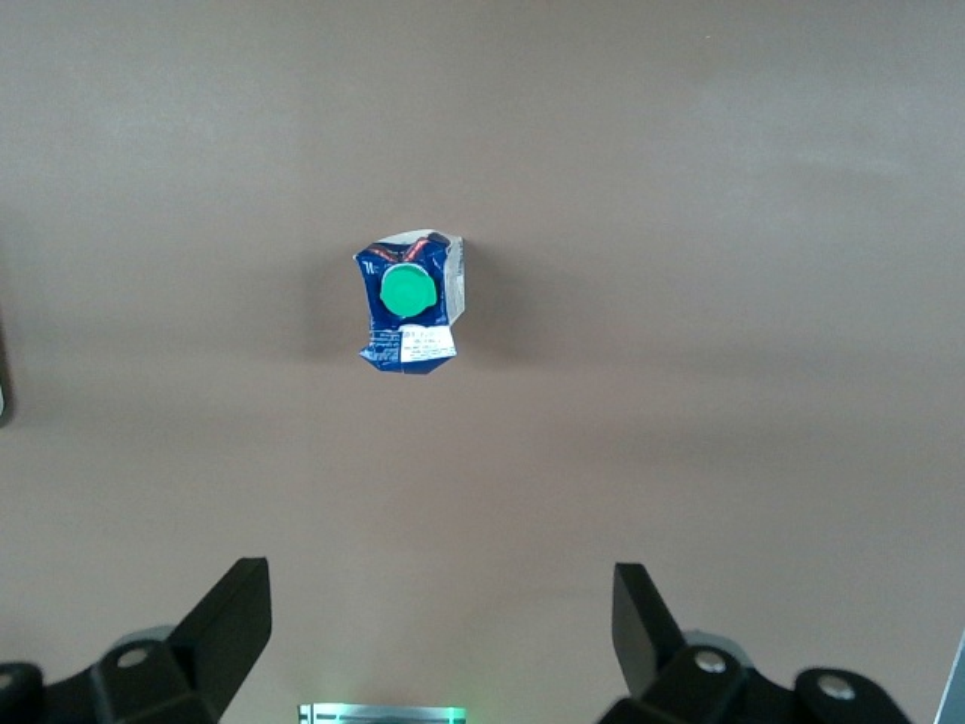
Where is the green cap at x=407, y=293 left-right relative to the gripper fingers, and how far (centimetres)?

Left by 3.6 centimetres.

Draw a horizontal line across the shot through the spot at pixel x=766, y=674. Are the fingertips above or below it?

Above.

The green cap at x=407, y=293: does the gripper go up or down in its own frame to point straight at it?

Up.

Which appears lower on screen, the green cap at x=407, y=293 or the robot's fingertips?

The robot's fingertips.

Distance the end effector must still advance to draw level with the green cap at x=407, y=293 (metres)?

0.211 metres.

